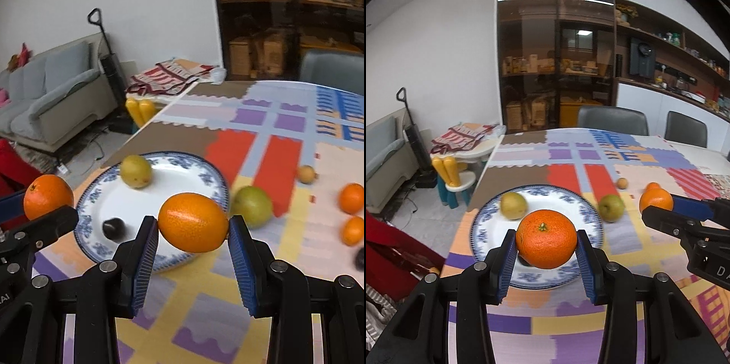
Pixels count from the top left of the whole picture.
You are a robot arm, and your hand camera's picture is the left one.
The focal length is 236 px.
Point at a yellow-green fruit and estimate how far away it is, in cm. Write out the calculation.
Pixel: (135, 171)
Edge pixels: (136, 154), (136, 189)
Span in pixels = 189 - 154 = 35 px
True span: about 4.9 cm
Distance from the camera = focal length * true span / span in pixels = 236 * 4.9 / 35 = 33.0 cm
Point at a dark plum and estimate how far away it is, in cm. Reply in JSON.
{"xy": [113, 228], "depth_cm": 25.9}
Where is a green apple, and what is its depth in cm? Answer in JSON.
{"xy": [251, 205], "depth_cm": 24.1}
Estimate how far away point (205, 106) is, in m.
0.540
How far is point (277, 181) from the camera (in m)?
0.317
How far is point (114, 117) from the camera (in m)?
2.172
